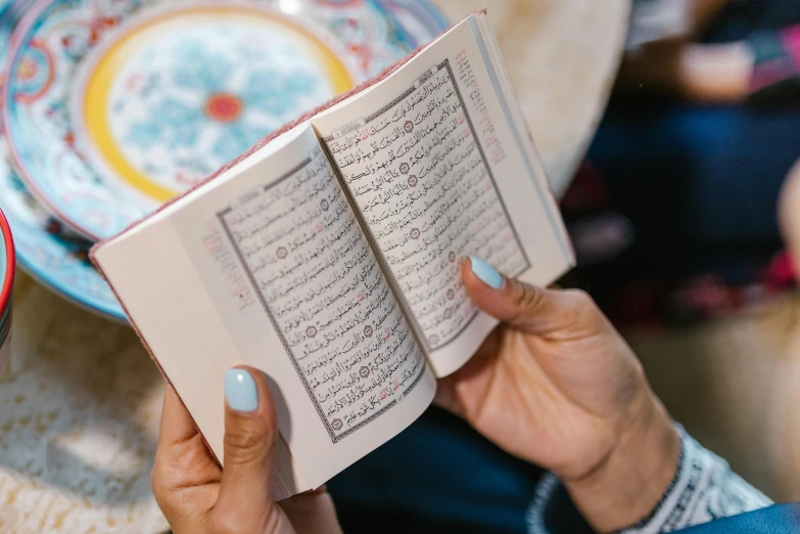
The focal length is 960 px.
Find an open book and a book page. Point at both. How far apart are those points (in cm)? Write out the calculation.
Open book: pixel (346, 254), depth: about 40.3 cm
Book page: pixel (296, 310), depth: about 39.7 cm
Gap in the image plane: about 3.1 cm
Depth gap = 40.3 - 39.7 = 0.6 cm
Distance = sqrt(gap in the image plane^2 + depth gap^2) = sqrt(3.1^2 + 0.6^2) = 3.2 cm
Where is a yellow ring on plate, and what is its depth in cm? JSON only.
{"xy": [147, 32], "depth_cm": 52.6}
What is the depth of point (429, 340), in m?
0.449
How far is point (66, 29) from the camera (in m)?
0.506
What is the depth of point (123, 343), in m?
0.474
